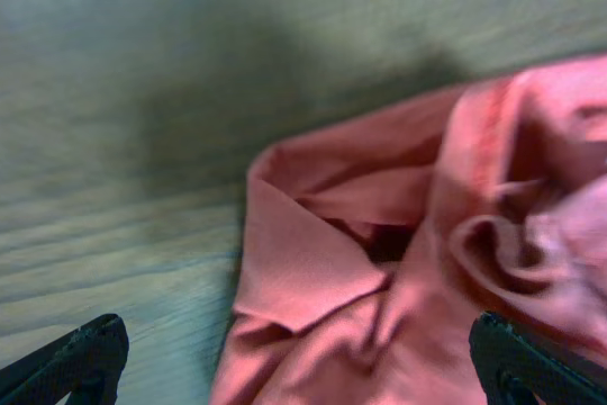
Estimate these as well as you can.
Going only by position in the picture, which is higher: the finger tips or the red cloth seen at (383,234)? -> The red cloth seen at (383,234)
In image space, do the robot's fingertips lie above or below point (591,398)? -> Above
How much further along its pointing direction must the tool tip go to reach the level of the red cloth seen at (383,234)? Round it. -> 0.08 m
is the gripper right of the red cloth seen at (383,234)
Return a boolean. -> False
